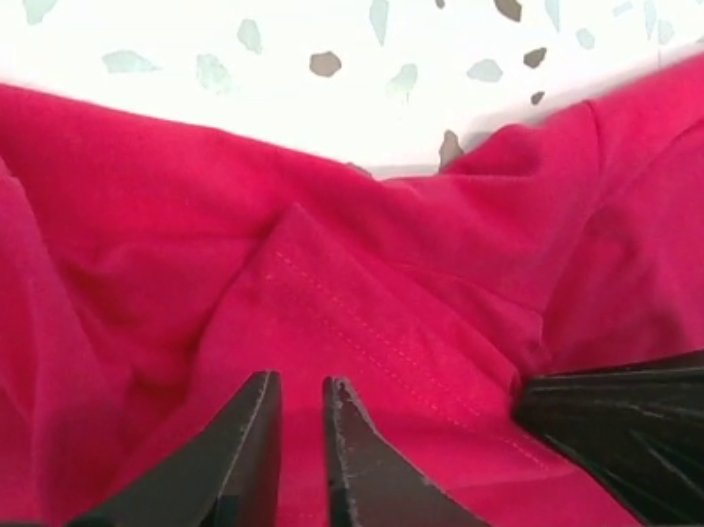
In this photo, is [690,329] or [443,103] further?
[690,329]

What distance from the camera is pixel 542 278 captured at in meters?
0.224

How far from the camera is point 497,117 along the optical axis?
239 millimetres

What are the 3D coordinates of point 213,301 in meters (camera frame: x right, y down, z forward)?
(-0.038, 0.010, 0.189)

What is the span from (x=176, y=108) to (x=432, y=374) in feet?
0.355

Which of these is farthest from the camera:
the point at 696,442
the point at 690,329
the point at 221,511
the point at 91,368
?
the point at 690,329

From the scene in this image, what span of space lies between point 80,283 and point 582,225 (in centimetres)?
15.6

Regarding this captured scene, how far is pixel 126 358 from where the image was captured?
0.180m

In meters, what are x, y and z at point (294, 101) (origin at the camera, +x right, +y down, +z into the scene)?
(-0.017, -0.049, 0.208)

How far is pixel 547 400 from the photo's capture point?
211 millimetres

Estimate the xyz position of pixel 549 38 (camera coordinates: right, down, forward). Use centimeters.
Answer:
(7.0, -8.0, 24.5)

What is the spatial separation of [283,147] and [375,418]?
0.275 ft

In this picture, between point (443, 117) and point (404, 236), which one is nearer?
point (404, 236)

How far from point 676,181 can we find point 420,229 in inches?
4.89

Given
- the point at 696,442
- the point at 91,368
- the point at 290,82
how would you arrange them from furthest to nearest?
the point at 290,82
the point at 696,442
the point at 91,368

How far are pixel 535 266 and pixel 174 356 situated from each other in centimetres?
11.4

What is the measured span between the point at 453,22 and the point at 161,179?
11.1 cm

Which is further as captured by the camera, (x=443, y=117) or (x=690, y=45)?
(x=690, y=45)

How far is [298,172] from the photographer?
0.646ft

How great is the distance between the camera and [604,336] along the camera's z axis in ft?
0.845

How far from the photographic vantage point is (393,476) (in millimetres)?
89

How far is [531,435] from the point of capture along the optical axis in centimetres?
22.2

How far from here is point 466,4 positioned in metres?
0.230
